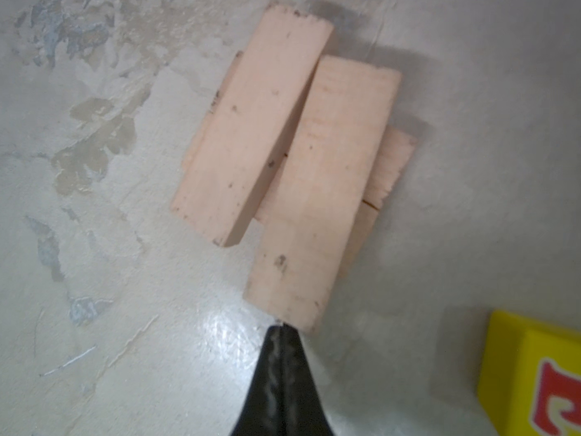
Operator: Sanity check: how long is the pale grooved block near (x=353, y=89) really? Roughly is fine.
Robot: around 0.07 m
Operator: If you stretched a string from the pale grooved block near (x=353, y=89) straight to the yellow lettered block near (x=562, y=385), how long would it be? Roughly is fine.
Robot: around 0.09 m
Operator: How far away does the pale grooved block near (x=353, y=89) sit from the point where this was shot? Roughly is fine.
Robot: around 0.08 m
